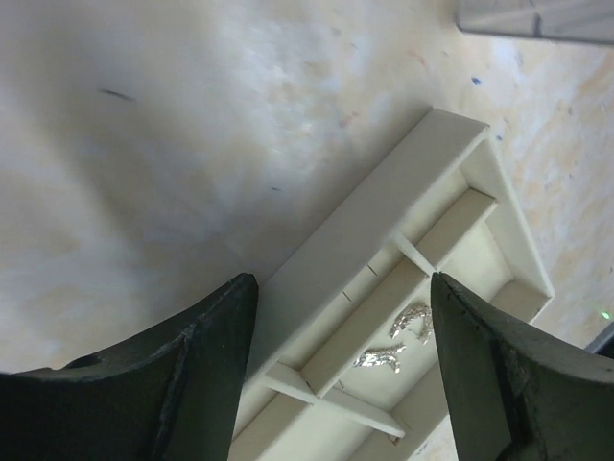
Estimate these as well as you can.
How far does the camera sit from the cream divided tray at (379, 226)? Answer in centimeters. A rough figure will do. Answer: 14 cm, roughly.
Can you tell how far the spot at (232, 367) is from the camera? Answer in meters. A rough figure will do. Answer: 0.12 m or so.
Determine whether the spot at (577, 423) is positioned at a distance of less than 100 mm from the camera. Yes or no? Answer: Yes.
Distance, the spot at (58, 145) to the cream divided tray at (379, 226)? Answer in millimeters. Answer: About 94 mm apart.
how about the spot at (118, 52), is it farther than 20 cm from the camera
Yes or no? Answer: No.
